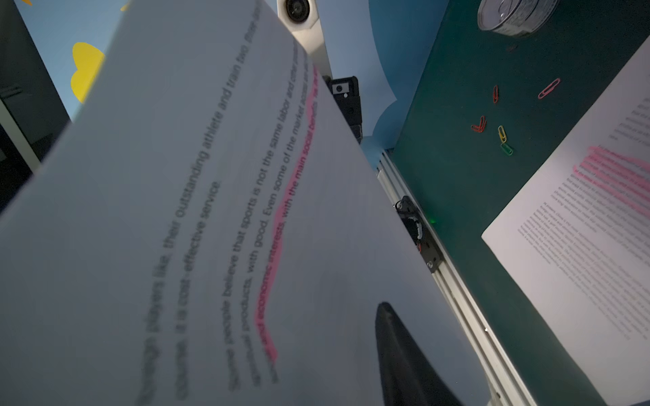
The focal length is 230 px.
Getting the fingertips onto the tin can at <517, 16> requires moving 26.4 centimetres right, 14.8 centimetres up and 32.4 centimetres forward.
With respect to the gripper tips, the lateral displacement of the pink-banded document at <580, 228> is 30.3 centimetres right.
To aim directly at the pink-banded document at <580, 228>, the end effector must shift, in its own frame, down.
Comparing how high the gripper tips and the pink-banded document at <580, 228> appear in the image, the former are lower.
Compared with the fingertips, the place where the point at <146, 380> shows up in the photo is lower.
